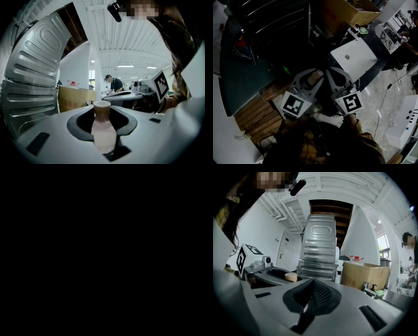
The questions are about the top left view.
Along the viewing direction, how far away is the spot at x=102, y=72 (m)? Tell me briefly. The spot at x=102, y=72 appears at a camera distance of 4.28 m.
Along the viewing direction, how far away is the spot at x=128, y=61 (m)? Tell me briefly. The spot at x=128, y=61 appears at a camera distance of 2.82 m.
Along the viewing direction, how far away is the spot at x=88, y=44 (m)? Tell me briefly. The spot at x=88, y=44 appears at a camera distance of 1.40 m.
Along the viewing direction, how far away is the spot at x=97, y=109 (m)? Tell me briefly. The spot at x=97, y=109 appears at a camera distance of 0.09 m.
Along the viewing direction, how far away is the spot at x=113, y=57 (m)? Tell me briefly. The spot at x=113, y=57 appears at a camera distance of 2.54 m.
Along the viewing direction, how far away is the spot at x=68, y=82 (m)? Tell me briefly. The spot at x=68, y=82 appears at a camera distance of 0.68 m.
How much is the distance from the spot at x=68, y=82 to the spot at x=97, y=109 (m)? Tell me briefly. The spot at x=68, y=82 and the spot at x=97, y=109 are 0.80 m apart.
